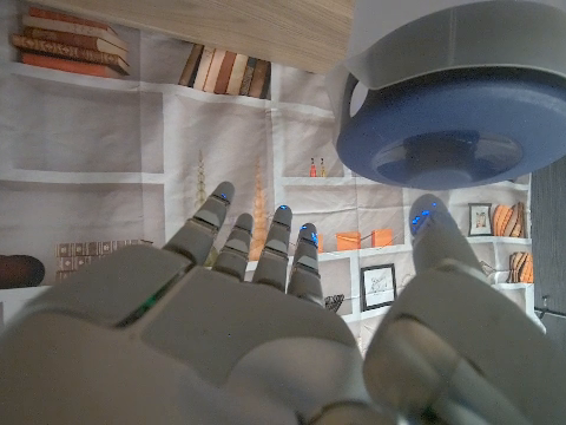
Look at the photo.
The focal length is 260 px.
<question>From where this photo was taken, how far away is point x=449, y=117? Tell me briefly.</question>
<answer>It's 15.0 cm away.</answer>
<question>Is the lid seen at x=465, y=124 in excess of 20 cm from the lens? Answer yes or no.</question>
<answer>No</answer>
<question>If I'm looking through this camera, how far away is point x=223, y=91? Tell me briefly.</question>
<answer>Its depth is about 53.3 cm.</answer>
<question>Depth of point x=468, y=79 from the viewer? Tell me briefly.</question>
<answer>Roughly 13.3 cm.</answer>
<question>Tell me the depth offset from point x=429, y=137 to point x=201, y=74. Tell me briefly.</question>
<answer>By about 34.4 cm.</answer>
<question>Compared to point x=369, y=216, how much farther from the lens is point x=493, y=240? Tell me briefly.</question>
<answer>About 13.4 cm further away.</answer>
<question>Say how far the lid seen at x=465, y=124 is from point x=369, y=216. Tell me briefly.</question>
<answer>approx 49.4 cm</answer>
